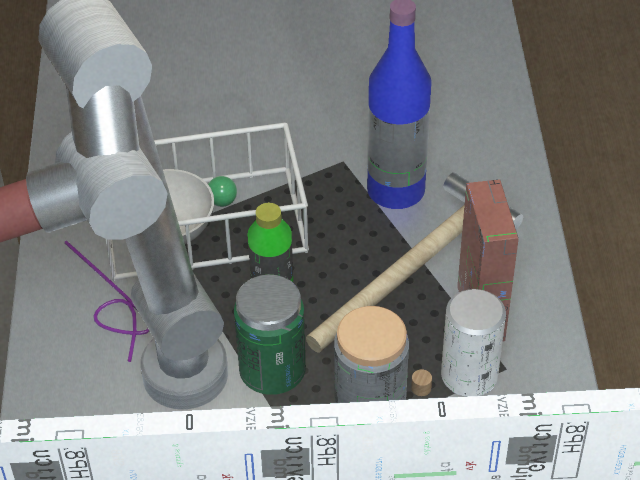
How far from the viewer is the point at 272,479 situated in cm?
115.0

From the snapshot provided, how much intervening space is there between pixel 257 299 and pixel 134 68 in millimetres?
399

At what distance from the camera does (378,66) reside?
176.2 centimetres

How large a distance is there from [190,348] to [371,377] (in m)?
0.203

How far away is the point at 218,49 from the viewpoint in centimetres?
211.0

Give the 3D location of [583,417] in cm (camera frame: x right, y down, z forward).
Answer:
(19.9, 13.4, 110.9)

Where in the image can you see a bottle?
(270, 243)

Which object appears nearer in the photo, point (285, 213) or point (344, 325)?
point (344, 325)

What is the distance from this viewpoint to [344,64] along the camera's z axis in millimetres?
2085

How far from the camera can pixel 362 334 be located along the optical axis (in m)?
1.591

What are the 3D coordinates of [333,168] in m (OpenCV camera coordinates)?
(0.018, -0.095, 1.946)

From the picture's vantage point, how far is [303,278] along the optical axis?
5.965 feet

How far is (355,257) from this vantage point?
72.45 inches

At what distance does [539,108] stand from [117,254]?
1.691m

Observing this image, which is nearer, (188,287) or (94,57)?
(94,57)

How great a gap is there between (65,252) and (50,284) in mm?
54

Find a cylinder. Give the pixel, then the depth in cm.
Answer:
(421,382), 168.4 cm

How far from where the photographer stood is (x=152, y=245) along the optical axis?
149.5 cm

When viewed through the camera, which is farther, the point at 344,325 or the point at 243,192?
the point at 243,192
